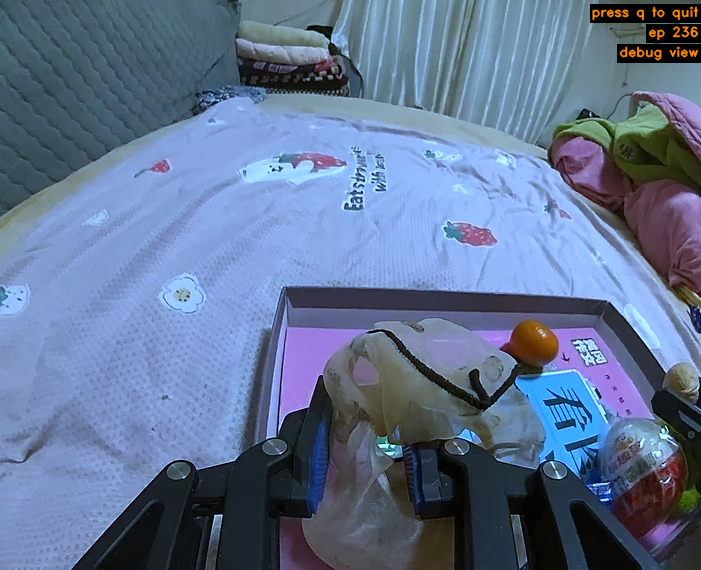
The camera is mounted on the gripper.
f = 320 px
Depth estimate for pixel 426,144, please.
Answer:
65.2 centimetres.
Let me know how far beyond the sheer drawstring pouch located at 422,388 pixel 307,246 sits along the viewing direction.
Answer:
21.8 centimetres.
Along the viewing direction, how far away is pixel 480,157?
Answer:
65.7 centimetres.
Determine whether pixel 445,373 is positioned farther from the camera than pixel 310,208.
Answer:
No.
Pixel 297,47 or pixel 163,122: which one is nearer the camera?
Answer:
Pixel 163,122.
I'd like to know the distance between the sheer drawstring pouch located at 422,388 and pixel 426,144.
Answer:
68.0 centimetres.
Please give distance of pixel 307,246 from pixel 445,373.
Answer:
23.2 centimetres.
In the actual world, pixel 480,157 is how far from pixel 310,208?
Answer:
50.0 centimetres.
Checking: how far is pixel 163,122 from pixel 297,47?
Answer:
96.9 centimetres.
